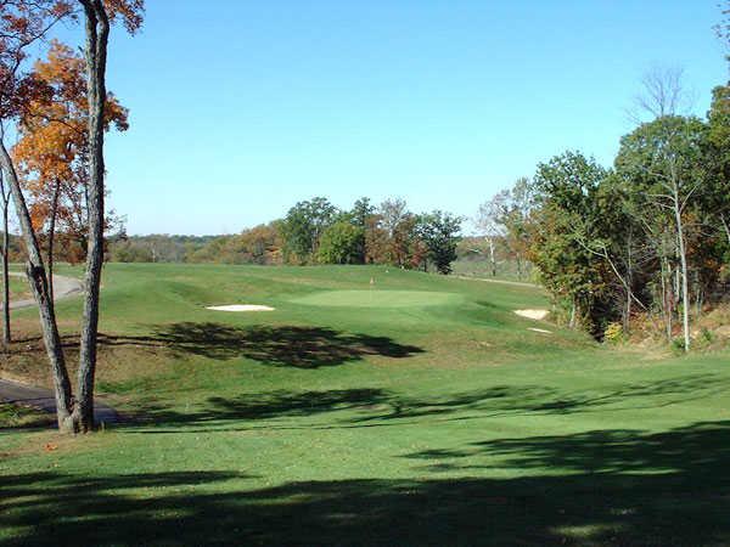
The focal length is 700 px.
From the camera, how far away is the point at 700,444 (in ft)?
41.9

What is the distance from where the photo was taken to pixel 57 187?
24953 millimetres

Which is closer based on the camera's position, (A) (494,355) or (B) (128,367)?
(B) (128,367)

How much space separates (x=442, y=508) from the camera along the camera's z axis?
25.5ft

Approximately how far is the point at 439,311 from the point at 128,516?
131 feet

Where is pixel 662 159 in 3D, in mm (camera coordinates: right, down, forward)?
(16427, -6282, 38406)

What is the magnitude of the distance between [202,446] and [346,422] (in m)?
5.68

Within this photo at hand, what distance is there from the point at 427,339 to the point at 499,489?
28.7 m

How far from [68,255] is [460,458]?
2065 centimetres

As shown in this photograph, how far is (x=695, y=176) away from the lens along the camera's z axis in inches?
1591

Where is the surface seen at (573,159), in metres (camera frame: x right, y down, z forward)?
(15.40, -8.40, 51.34)

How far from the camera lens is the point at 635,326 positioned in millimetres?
53812

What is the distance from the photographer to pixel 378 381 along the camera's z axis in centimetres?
2853

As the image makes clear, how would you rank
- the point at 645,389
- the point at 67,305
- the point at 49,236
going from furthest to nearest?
1. the point at 67,305
2. the point at 49,236
3. the point at 645,389

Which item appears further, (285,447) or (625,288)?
(625,288)

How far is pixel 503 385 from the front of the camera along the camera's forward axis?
985 inches

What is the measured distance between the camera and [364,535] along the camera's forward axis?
660cm

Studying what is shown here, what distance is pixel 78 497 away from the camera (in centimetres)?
832

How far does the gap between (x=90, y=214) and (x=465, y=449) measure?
31.5ft

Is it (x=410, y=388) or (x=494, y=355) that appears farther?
(x=494, y=355)

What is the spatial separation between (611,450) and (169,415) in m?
13.8

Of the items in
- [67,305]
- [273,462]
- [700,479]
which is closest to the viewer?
[700,479]

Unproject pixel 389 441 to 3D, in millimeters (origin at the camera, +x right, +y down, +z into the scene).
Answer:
(530, 3579, 14773)
